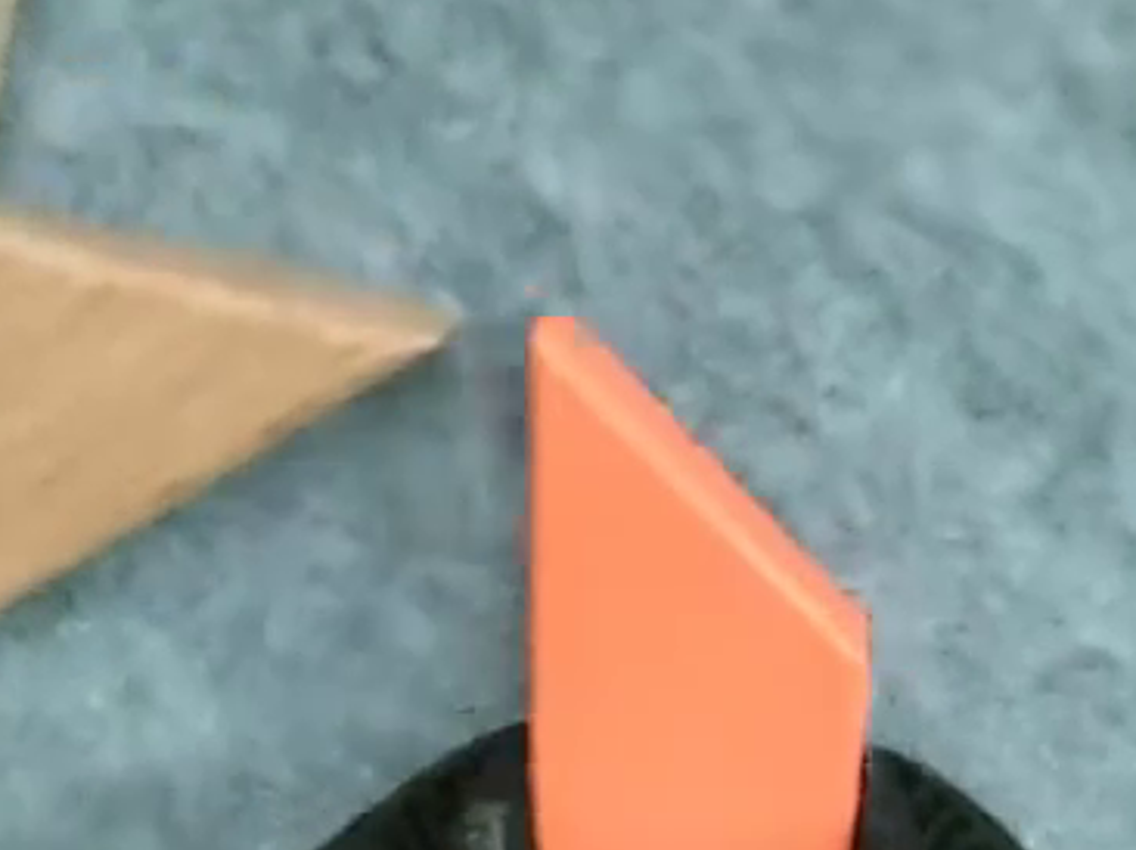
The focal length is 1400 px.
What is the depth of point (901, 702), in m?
0.12
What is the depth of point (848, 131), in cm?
10.2
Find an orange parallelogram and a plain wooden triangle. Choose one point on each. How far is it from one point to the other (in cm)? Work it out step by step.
Orange parallelogram: pixel (681, 699), depth ≈ 10.4 cm
Plain wooden triangle: pixel (85, 392), depth ≈ 10.0 cm
Difference in the image plane ≈ 4.8 cm
Depth difference = 10.4 - 10.0 = 0.4 cm
Total distance = √(difference in the image plane² + depth difference²) = √(4.8² + 0.4²) = 4.8 cm
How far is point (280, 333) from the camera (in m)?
0.10
